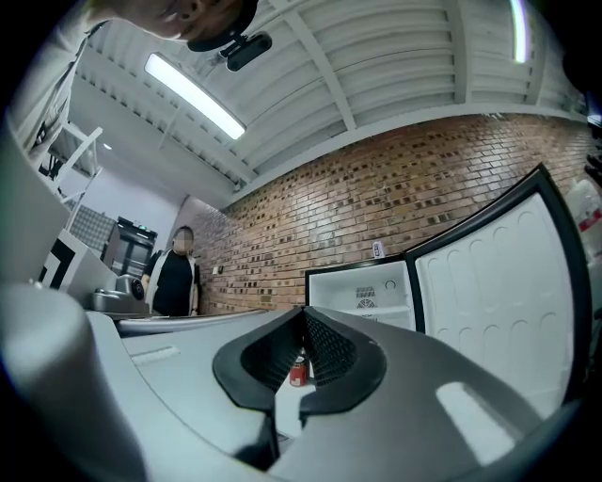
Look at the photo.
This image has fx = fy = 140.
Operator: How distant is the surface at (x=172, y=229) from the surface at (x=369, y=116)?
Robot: 18.4 feet
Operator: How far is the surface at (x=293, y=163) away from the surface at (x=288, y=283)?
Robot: 4.4 feet
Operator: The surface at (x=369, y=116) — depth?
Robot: 4.0 feet
